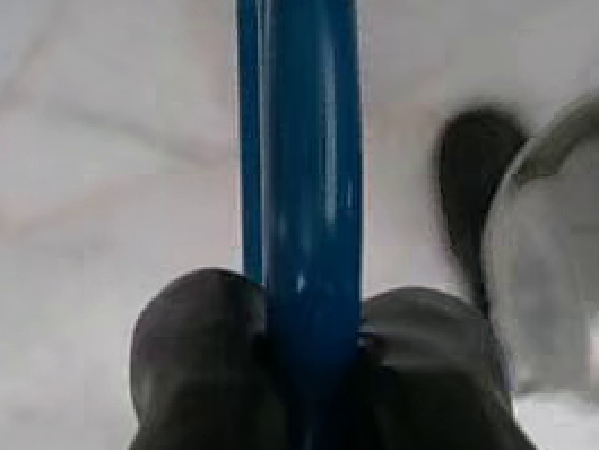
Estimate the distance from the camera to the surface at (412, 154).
roughly 62.5 cm
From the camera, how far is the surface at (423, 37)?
roughly 61.0 cm
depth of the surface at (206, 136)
roughly 62.9 cm
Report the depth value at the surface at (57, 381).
roughly 67.2 cm
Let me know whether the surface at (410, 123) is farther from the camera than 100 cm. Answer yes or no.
no
